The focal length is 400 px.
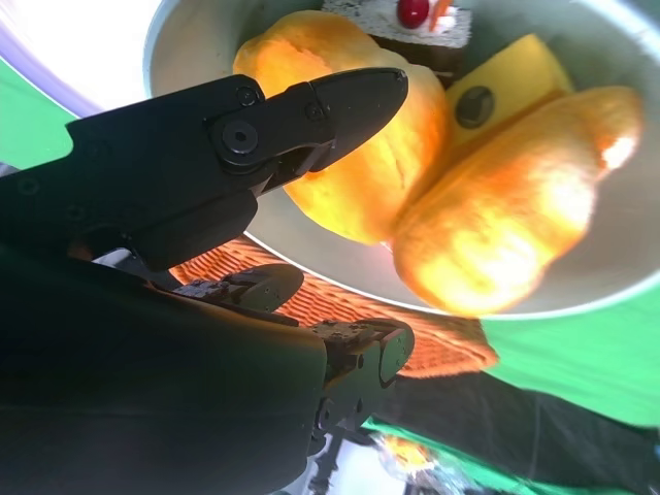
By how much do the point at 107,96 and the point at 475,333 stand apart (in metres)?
0.32

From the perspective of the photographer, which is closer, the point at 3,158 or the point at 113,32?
the point at 113,32

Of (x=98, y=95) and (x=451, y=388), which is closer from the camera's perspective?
(x=98, y=95)

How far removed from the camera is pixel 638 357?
39.6 cm

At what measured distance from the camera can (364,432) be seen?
1.04 meters

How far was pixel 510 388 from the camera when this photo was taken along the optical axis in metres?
0.97

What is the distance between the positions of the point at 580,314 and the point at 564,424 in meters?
0.77

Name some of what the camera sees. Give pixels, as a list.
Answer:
- yellow wedge (515, 72)
- round orange bun (355, 175)
- cherry-topped cake slice (431, 20)

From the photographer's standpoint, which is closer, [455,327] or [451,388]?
[455,327]

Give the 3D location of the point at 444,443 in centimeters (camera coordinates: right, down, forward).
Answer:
(24.8, 44.7, 90.0)

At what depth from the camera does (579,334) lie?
1.305ft

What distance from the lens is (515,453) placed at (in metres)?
0.92

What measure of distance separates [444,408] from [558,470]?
300 millimetres

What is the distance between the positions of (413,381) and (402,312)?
715 millimetres

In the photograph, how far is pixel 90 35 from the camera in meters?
0.25

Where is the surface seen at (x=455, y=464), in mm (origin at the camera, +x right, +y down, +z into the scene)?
(291, 529, 964)

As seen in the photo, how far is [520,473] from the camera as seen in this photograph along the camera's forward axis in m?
0.91

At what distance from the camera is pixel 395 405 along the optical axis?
2.973 feet
